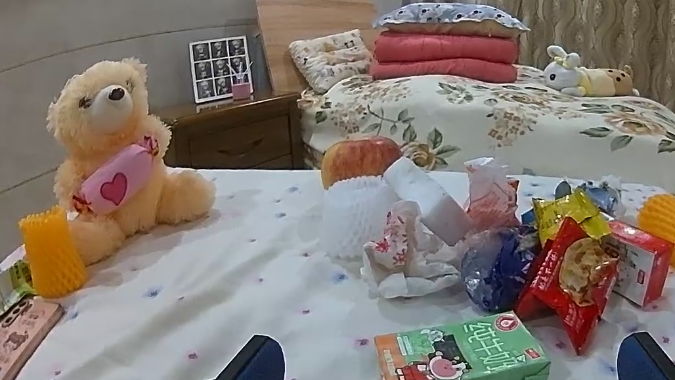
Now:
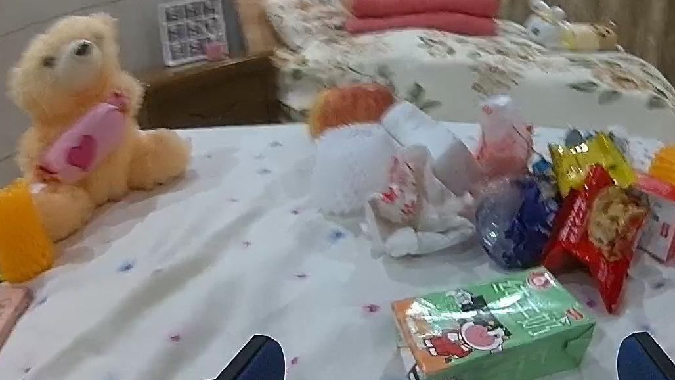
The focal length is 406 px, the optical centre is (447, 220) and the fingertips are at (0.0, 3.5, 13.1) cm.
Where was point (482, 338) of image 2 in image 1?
[446, 370]
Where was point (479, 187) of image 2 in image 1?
[467, 238]
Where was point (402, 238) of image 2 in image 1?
[393, 282]
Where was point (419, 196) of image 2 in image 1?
[410, 246]
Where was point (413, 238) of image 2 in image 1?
[403, 283]
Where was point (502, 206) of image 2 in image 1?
[484, 255]
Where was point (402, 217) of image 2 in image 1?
[394, 264]
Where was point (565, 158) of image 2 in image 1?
[545, 210]
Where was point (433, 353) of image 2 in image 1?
out of view
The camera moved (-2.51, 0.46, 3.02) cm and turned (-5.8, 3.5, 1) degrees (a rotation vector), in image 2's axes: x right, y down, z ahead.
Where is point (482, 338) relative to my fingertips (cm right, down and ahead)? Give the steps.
Same point in image 1: (446, 370)
Lens distortion: small
Without the rotation = (446, 370) rotated by (5.8, -3.5, -1) degrees = (424, 325)
Disparity in x = 424 - 482 = -58 px
Pixels from centre = 424 - 447 = -23 px
Depth = (focal length * move right - pixels from centre * move ahead) / disparity = (406 * (-2.51) - (-23) * 3.02) / (-58) = (-1019.06 - (-69.46)) / (-58) = -949.6 / (-58) = 16.4 cm
Right of the camera: about 1.5 cm
Down from the camera: about 4.9 cm
Offset = (right, down, depth) - fingertips = (1.5, 4.9, 16.4) - (0.0, 3.5, 13.1) = (1.5, 1.4, 3.3) cm
Between the fingers? no
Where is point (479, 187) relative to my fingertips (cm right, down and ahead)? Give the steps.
Same point in image 1: (467, 238)
Lens distortion: small
Without the rotation = (467, 238) rotated by (5.8, -3.5, -1) degrees = (442, 197)
Disparity in x = 442 - 479 = -37 px
Pixels from centre = 442 - 447 = -5 px
Depth = (focal length * move right - pixels from centre * move ahead) / disparity = (406 * (-2.51) - (-5) * 3.02) / (-37) = (-1019.06 - (-15.1)) / (-37) = -1003.96 / (-37) = 27.1 cm
Right of the camera = (x - centre x) * depth / focal length = (479 - 447) * 27.1 / 406 = 2.1 cm
Down from the camera = (y - centre y) * depth / focal length = (187 - 220) * 27.1 / 406 = -2.2 cm
Offset = (right, down, depth) - fingertips = (2.1, -2.2, 27.1) - (0.0, 3.5, 13.1) = (2.1, -5.7, 14.0) cm
Between the fingers? no
